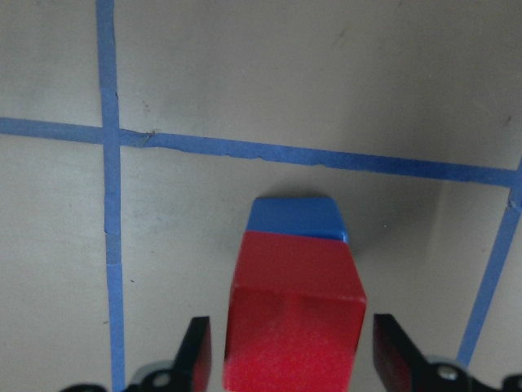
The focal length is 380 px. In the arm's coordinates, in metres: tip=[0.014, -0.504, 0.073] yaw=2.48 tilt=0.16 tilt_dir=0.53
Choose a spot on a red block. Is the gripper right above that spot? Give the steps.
Red block: at (298, 298)
Spot straight below the gripper: (290, 332)
Gap right in the image ≈ 0.003 m
Gap up in the image ≈ 0.026 m
Image right, in the arm's axes = (cos(yaw), sin(yaw)) = (cos(2.48), sin(2.48)) = (-0.789, 0.614)
Image up, in the arm's axes = (-sin(yaw), cos(yaw)) = (-0.614, -0.789)
Move = gap right · image right + gap up · image up = 0.003 · (-0.789, 0.614) + 0.026 · (-0.614, -0.789) = (-0.018, -0.019) m
Goal = tip + move = (0.014, -0.504) + (-0.018, -0.019) = (-0.004, -0.523) m
Distance to move = √((-0.018)² + (-0.019)²) = 0.026 m
Lined up (within 0.02 m)? 0.026 ≥ 0.02, so no
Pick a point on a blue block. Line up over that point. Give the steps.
Blue block: at (308, 216)
Spot straight below the gripper: (290, 332)
Gap right in the image ≈ 0.010 m
Gap up in the image ≈ 0.036 m
Image right, in the arm's axes = (cos(yaw), sin(yaw)) = (cos(2.48), sin(2.48)) = (-0.789, 0.614)
Image up, in the arm's axes = (-sin(yaw), cos(yaw)) = (-0.614, -0.789)
Move = gap right · image right + gap up · image up = 0.010 · (-0.789, 0.614) + 0.036 · (-0.614, -0.789) = (-0.030, -0.022) m
Goal = tip + move = (0.014, -0.504) + (-0.030, -0.022) = (-0.016, -0.526) m
Distance to move = √((-0.030)² + (-0.022)²) = 0.037 m
Lined up to begin with (within 0.02 m)? 0.037 ≥ 0.02, so no
